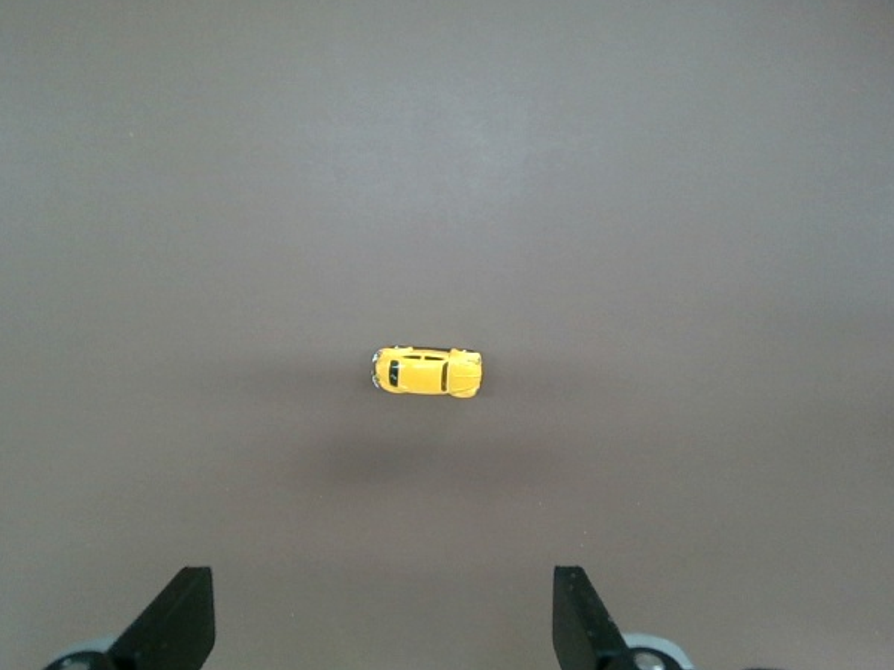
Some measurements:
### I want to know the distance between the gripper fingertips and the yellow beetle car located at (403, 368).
about 397 millimetres

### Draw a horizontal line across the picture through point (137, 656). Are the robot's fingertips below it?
no

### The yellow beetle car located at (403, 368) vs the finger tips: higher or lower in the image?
higher

